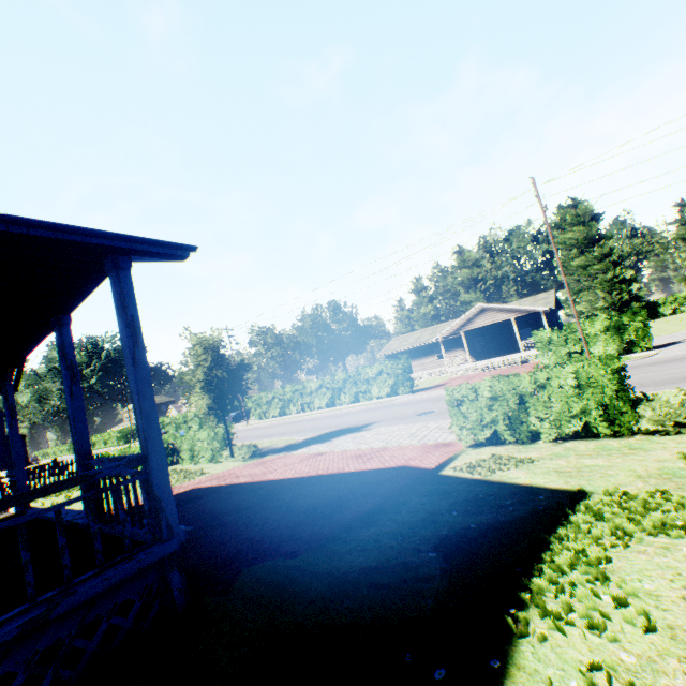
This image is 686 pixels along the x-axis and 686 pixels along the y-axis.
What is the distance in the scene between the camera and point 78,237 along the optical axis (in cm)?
348

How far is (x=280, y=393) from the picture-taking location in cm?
3853

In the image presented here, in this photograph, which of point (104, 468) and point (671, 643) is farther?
point (104, 468)

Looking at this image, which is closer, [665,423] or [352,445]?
[665,423]

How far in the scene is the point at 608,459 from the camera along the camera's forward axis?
261 inches

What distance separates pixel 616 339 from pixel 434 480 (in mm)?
20229

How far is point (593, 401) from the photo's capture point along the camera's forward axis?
8.11 metres

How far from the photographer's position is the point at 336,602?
11.0ft

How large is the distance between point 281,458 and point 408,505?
9.80m

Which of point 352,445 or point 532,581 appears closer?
point 532,581

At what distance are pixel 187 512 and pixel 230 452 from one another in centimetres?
862

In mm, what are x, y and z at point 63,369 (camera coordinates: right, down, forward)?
(-4557, 429, 5598)

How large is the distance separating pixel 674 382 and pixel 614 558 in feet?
41.0

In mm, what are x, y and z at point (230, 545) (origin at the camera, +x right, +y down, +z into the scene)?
(-1832, 3304, 5609)

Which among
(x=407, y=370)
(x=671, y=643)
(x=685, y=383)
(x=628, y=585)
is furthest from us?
(x=407, y=370)

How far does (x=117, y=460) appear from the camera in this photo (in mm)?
4648

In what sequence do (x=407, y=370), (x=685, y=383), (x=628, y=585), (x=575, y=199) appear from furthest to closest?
(x=575, y=199), (x=407, y=370), (x=685, y=383), (x=628, y=585)

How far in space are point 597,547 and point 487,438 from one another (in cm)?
732

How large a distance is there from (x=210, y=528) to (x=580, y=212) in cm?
8080

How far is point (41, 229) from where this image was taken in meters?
3.25

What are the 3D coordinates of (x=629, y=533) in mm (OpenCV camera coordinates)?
(2826, 1875, 3381)

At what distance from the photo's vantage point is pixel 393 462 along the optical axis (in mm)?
9664

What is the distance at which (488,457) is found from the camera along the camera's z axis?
28.0ft
